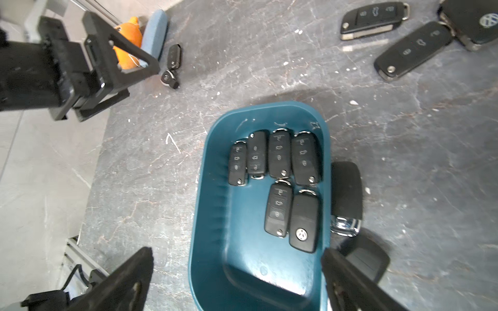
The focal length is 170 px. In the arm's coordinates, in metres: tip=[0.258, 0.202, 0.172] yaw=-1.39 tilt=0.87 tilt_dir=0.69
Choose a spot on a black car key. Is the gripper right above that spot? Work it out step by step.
Black car key: pixel (279, 204)
Spot straight below the gripper: (298, 229)
Gap right in the picture ≈ -0.023 m
Gap up in the picture ≈ 0.029 m
Picture right, in the arm's axes = (cos(yaw), sin(yaw)) = (cos(-1.39), sin(-1.39)) = (0.180, -0.984)
Picture up, in the arm's axes = (-sin(yaw), cos(yaw)) = (0.984, 0.180)
Move = gap right · picture right + gap up · picture up = -0.023 · (0.180, -0.984) + 0.029 · (0.984, 0.180) = (0.024, 0.028) m
Goal = tip + move = (0.258, 0.202) + (0.024, 0.028) = (0.282, 0.230) m
Length of the move = √(0.024² + 0.028²) = 0.037 m
Lined up (within 0.02 m)? 0.037 ≥ 0.02, so no
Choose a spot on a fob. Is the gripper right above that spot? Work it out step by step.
Fob: pixel (376, 18)
Spot straight below the gripper: (298, 229)
Gap right in the picture ≈ 0.114 m
Gap up in the picture ≈ 0.234 m
Picture right, in the arm's axes = (cos(yaw), sin(yaw)) = (cos(-1.39), sin(-1.39)) = (0.180, -0.984)
Picture up, in the arm's axes = (-sin(yaw), cos(yaw)) = (0.984, 0.180)
Move = gap right · picture right + gap up · picture up = 0.114 · (0.180, -0.984) + 0.234 · (0.984, 0.180) = (0.251, -0.070) m
Goal = tip + move = (0.258, 0.202) + (0.251, -0.070) = (0.509, 0.132) m
Length of the move = √(0.251² + (-0.070)²) = 0.261 m
Lined up (within 0.02 m)? 0.261 ≥ 0.02, so no
